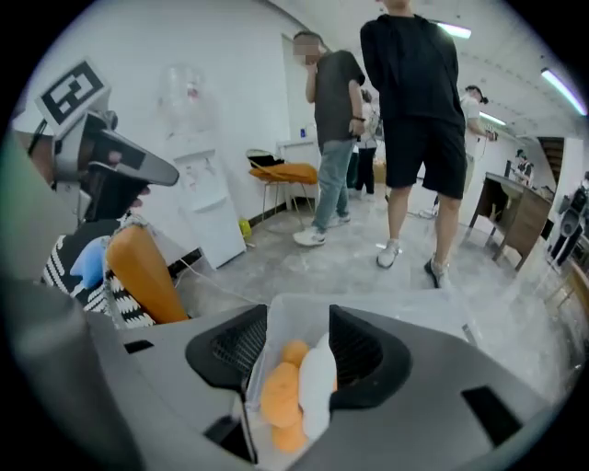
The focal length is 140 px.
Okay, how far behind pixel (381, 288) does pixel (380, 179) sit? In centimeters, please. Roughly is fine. 223 cm
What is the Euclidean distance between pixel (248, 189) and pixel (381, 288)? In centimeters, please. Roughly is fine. 135 cm
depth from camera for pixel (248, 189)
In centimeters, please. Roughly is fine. 127 cm
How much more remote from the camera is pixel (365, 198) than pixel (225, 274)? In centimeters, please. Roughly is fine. 119 cm
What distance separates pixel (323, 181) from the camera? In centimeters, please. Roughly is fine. 91 cm
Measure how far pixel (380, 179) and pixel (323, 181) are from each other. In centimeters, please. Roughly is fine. 286 cm
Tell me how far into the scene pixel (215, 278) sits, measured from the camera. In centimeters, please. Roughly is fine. 85 cm
